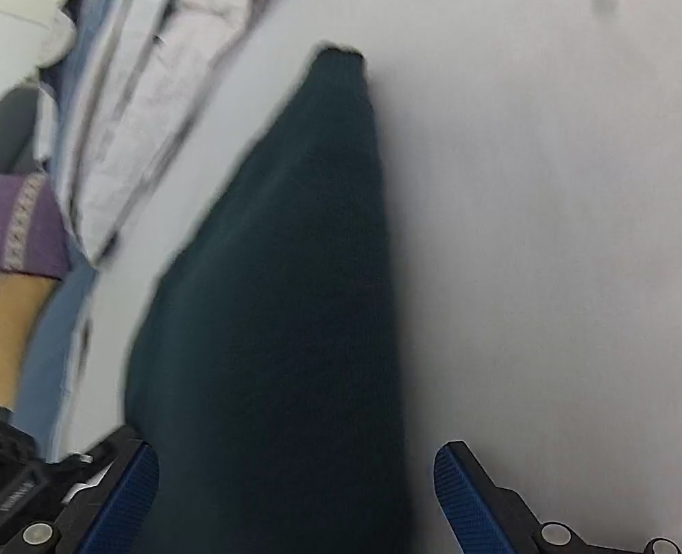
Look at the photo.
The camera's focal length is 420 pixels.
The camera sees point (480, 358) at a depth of 13.5 centimetres.
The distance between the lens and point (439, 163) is 17.9 centimetres.
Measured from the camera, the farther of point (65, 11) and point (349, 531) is point (65, 11).
